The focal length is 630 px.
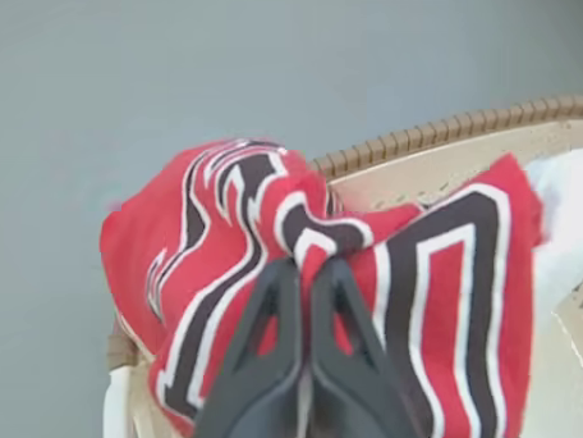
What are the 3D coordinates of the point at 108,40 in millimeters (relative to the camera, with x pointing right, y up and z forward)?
(-138, 134, 472)

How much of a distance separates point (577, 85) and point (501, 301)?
0.43 metres

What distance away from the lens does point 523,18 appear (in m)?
0.50

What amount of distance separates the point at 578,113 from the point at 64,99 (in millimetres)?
338

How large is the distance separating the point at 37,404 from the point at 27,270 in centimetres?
8.6

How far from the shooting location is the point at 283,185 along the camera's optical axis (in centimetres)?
11.5

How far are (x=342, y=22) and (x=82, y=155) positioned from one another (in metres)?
0.22

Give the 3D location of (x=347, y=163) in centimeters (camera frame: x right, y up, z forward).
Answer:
(2.5, 2.5, 28.2)

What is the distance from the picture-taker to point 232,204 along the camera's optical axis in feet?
0.40

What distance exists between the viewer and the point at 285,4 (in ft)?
1.62

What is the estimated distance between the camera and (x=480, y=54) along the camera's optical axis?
0.48 m

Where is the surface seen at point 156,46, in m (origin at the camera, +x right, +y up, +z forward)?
(-0.101, 0.129, 0.472)

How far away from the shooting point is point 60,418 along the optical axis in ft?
1.21

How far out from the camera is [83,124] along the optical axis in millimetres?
444

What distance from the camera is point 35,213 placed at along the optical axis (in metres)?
0.42

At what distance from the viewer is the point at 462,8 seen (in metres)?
0.50
